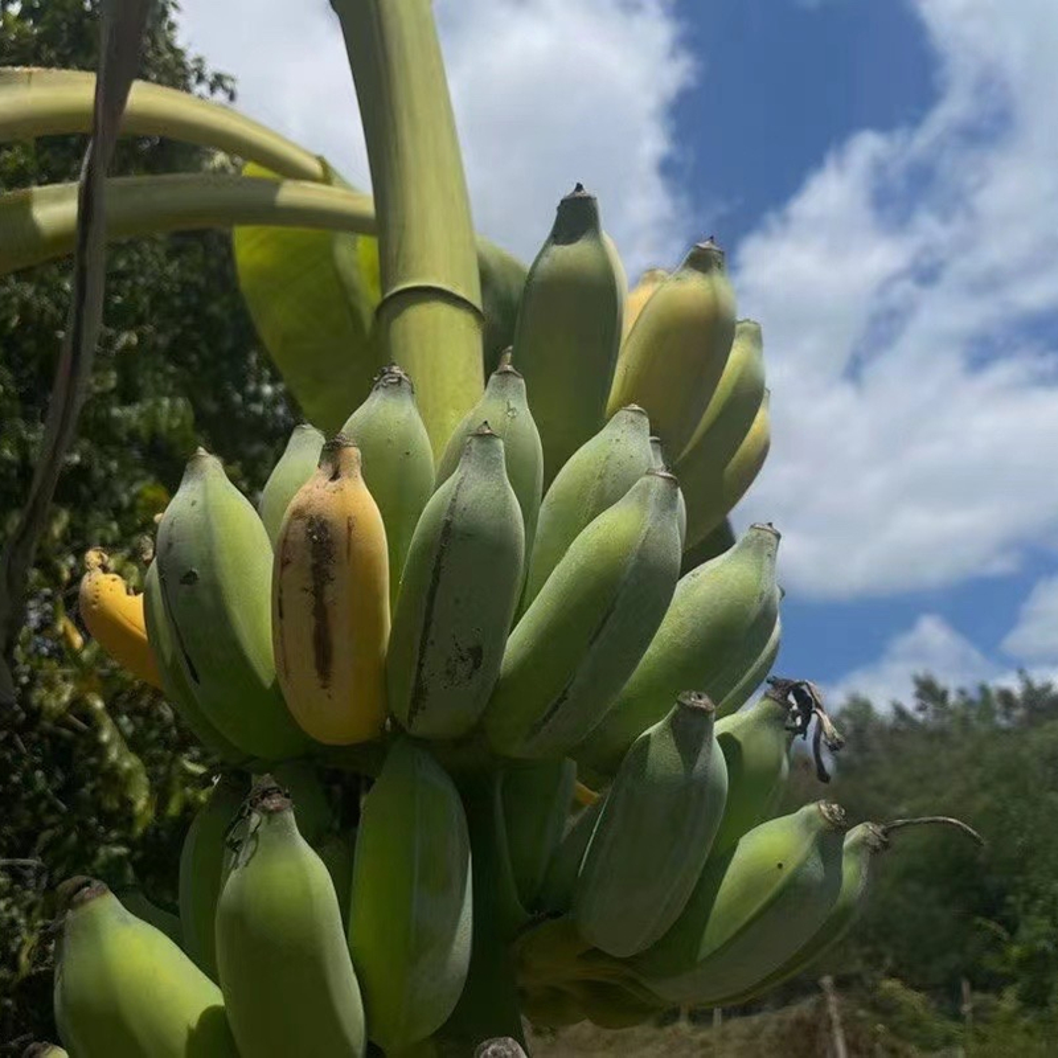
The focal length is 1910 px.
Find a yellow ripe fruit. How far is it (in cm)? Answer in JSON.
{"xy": [333, 602], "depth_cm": 67.7}
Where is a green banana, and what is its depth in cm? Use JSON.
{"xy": [458, 597], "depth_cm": 67.3}
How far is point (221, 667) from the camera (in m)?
0.710
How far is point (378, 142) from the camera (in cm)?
82.3
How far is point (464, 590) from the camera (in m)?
0.673
